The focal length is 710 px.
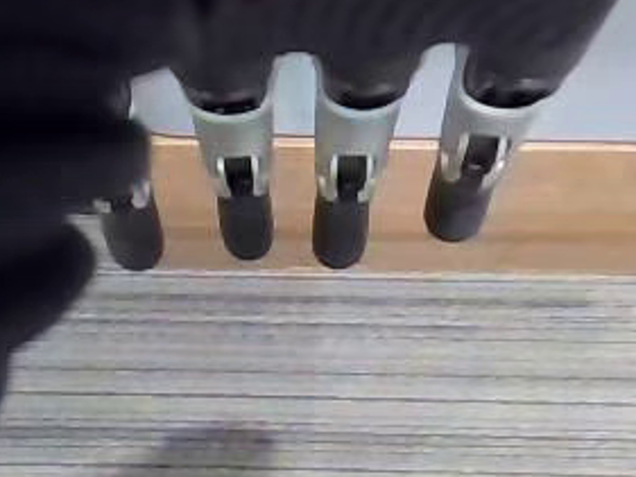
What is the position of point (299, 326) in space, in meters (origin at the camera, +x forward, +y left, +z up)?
(0.618, 0.016, -0.078)

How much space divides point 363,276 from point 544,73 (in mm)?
537

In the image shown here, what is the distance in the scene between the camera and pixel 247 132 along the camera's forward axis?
14.9 cm

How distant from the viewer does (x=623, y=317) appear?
653 millimetres

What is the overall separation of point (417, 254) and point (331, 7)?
0.544 metres

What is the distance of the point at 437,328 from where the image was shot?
2.074 feet

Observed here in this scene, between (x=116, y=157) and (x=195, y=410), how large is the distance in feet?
1.731

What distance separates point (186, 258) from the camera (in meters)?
0.636

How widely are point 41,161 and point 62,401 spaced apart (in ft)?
1.813

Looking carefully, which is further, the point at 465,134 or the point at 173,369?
the point at 173,369

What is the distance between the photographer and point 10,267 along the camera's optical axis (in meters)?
0.062

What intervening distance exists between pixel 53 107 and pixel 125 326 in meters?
0.559

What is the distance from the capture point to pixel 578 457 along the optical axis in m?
0.593

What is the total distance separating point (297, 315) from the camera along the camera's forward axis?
62.4 cm

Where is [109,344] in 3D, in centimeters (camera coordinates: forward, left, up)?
(58.8, 17.8, -9.1)

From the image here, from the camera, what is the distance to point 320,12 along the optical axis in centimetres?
9.5

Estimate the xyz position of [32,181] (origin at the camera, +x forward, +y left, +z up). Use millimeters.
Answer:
(63, 26, 5)

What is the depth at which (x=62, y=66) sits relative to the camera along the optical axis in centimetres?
6.1
